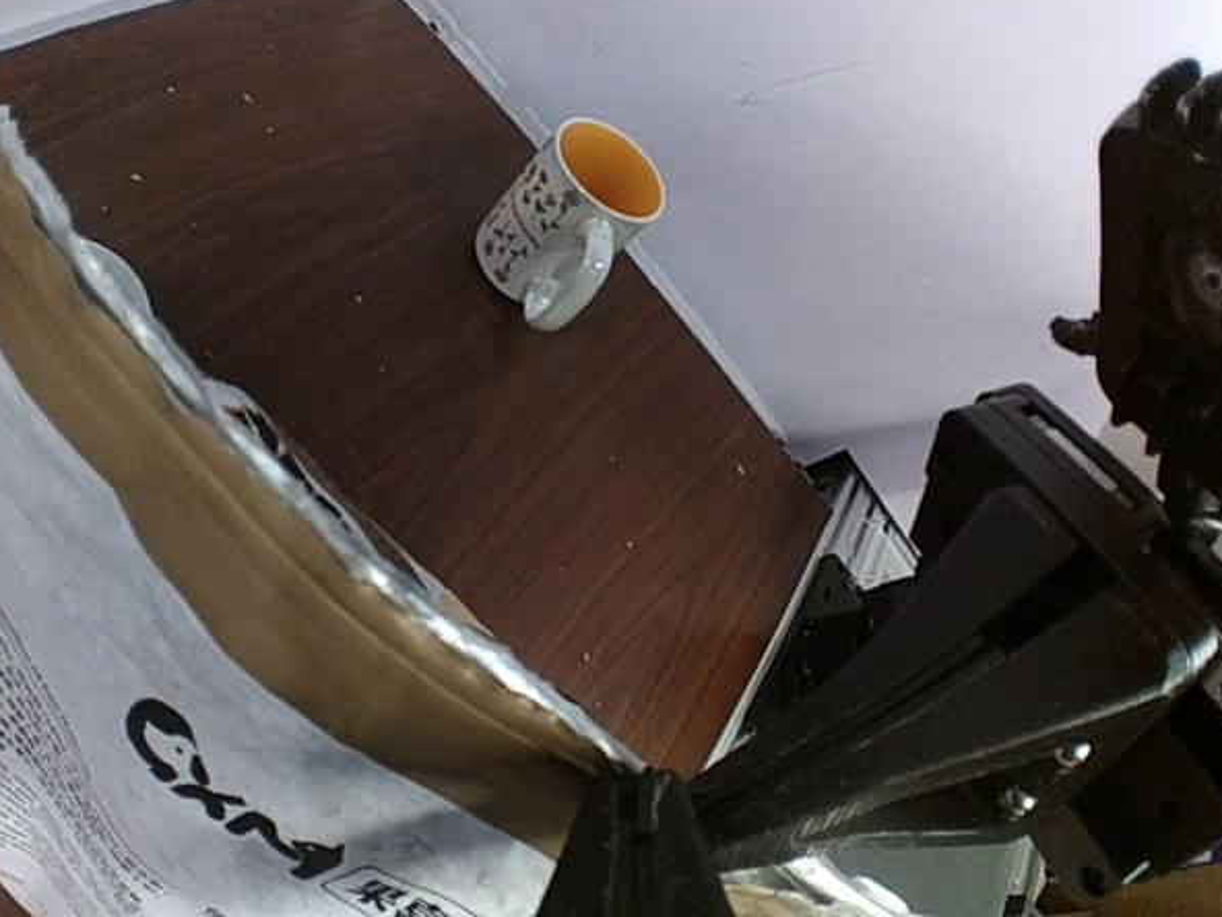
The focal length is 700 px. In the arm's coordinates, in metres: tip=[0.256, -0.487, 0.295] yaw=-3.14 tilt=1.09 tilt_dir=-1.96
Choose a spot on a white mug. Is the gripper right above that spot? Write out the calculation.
White mug: pixel (616, 182)
Spot straight below the gripper: (297, 781)
Gap right in the picture ≈ 0.105 m
Gap up in the picture ≈ 0.385 m
Picture right, in the arm's axes = (cos(yaw), sin(yaw)) = (cos(-3.14), sin(-3.14)) = (-1.000, -0.002)
Picture up, in the arm's axes = (-sin(yaw), cos(yaw)) = (0.002, -1.000)
Move = gap right * picture right + gap up * picture up = 0.105 * (-1.000, -0.002) + 0.385 * (0.002, -1.000) = (-0.104, -0.385) m
New position = tip + move = (0.256, -0.487) + (-0.104, -0.385) = (0.152, -0.872) m
Distance to move = sqrt((-0.104)^2 + (-0.385)^2) = 0.399 m
Lined up (within 0.02 m)? 0.399 >= 0.02, so no
